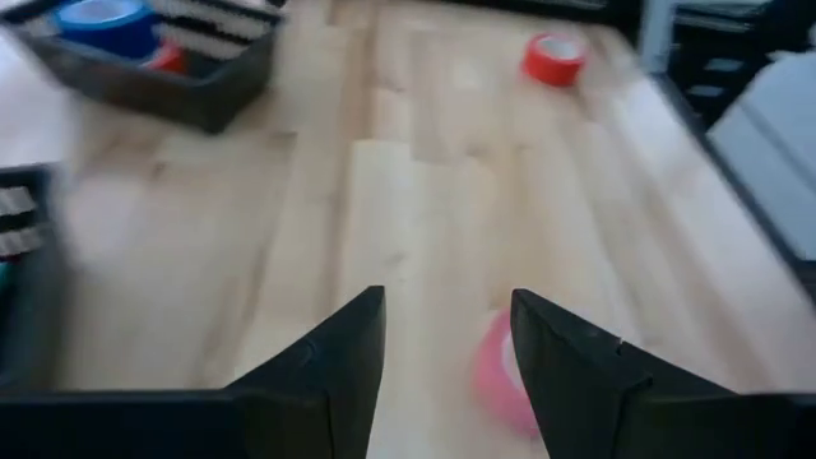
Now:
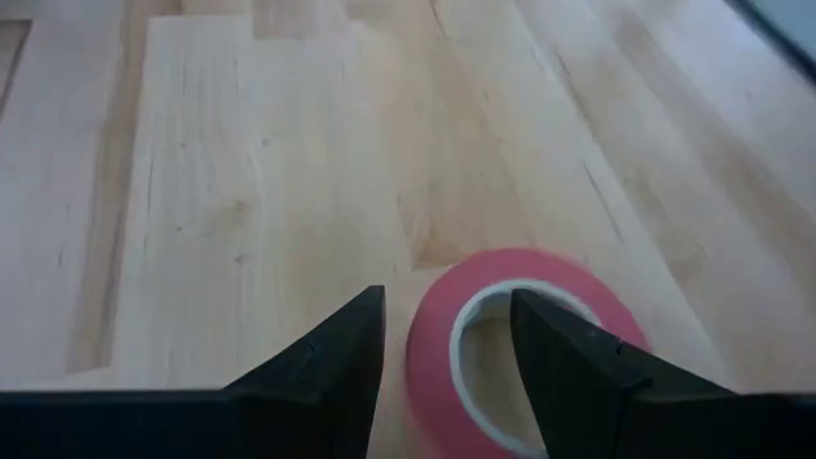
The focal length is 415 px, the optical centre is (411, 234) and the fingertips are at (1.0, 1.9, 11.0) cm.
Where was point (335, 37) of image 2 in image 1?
[457, 166]
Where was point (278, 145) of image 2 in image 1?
[421, 225]
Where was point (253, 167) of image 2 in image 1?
[407, 235]
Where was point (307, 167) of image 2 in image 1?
[436, 241]
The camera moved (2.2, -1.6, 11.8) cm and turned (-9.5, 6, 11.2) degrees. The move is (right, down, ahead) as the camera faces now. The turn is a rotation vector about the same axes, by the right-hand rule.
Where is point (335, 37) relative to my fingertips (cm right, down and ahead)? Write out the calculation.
Same point in image 1: (457, 166)
Lens distortion: small
Without the rotation = (457, 166) rotated by (9.5, -6, -11.2) degrees = (393, 90)
Parallax in x = 393 - 335 = 58 px
Pixels from centre = 393 - 411 = -18 px
Depth = (focal length × move right - pixels from centre × move ahead) / parallax = (415 × 2.2 - (-18) × 11.8) / 58 = (913 - (-212.4)) / 58 = 1125.4 / 58 = 19.4 cm
Right of the camera = (x - centre x) × depth / focal length = (335 - 411) × 19.4 / 415 = -3.6 cm
Down from the camera = (y - centre y) × depth / focal length = (37 - 234) × 19.4 / 415 = -9.2 cm
From the fingertips = (right, down, depth) - fingertips = (-3.6, -9.2, 19.4) - (1.0, 1.9, 11.0) = (-4.6, -11.1, 8.4) cm
Between the fingers? no
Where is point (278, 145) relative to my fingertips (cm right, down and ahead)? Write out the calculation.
Same point in image 1: (421, 225)
Lens distortion: small
Without the rotation = (421, 225) rotated by (9.5, -6, -11.2) degrees = (369, 158)
Parallax in x = 369 - 278 = 91 px
Pixels from centre = 369 - 411 = -42 px
Depth = (focal length × move right - pixels from centre × move ahead) / parallax = (415 × 2.2 - (-42) × 11.8) / 91 = (913 - (-495.6)) / 91 = 1408.6 / 91 = 15.5 cm
Right of the camera = (x - centre x) × depth / focal length = (278 - 411) × 15.5 / 415 = -5.0 cm
Down from the camera = (y - centre y) × depth / focal length = (145 - 234) × 15.5 / 415 = -3.3 cm
From the fingertips = (right, down, depth) - fingertips = (-5.0, -3.3, 15.5) - (1.0, 1.9, 11.0) = (-6.0, -5.2, 4.5) cm
Between the fingers? no
